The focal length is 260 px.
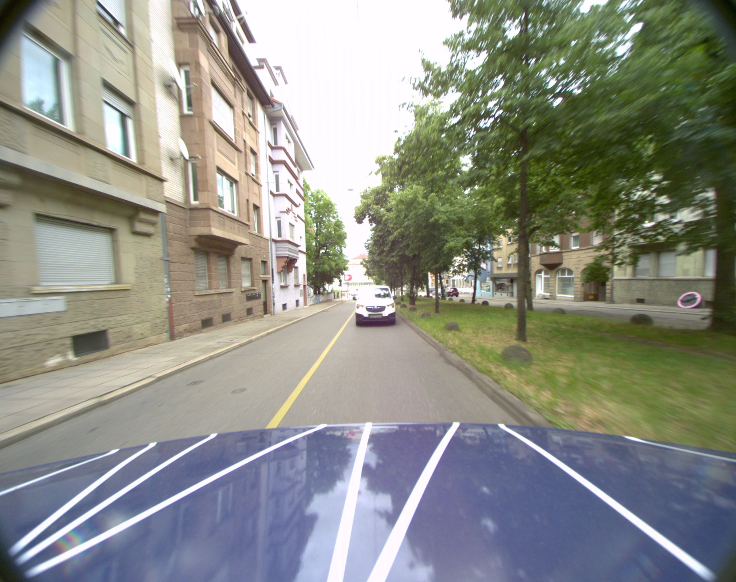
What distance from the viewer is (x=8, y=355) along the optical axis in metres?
4.76

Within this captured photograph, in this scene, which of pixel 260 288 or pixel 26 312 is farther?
pixel 260 288

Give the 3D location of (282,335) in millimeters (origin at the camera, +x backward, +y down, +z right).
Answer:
(-10771, 1740, -3619)

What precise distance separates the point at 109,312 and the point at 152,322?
132cm

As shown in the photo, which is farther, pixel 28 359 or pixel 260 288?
pixel 260 288

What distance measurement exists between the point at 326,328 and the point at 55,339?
26.7ft

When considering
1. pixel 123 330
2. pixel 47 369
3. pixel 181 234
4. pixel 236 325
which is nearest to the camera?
pixel 47 369

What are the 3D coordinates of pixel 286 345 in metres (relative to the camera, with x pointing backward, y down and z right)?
(-8.60, 1.73, -2.77)

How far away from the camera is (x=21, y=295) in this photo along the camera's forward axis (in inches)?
195

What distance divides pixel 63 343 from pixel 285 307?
15.2 meters

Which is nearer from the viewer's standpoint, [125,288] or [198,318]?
[125,288]

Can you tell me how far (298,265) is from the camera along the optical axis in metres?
23.9

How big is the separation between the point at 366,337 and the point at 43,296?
25.5ft

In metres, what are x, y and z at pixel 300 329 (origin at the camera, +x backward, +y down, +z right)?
(-12.09, 1.67, -3.24)

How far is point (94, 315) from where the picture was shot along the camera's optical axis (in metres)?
6.27

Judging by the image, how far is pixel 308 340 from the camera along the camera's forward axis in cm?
923

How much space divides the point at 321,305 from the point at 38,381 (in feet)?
84.2

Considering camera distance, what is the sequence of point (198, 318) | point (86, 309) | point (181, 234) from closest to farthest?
1. point (86, 309)
2. point (181, 234)
3. point (198, 318)

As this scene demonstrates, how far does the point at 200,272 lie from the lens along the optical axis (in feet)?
34.3

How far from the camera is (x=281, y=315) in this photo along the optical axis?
18.3 meters

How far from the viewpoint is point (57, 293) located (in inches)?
217

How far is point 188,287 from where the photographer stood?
9.50 meters

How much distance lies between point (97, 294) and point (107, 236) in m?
1.62
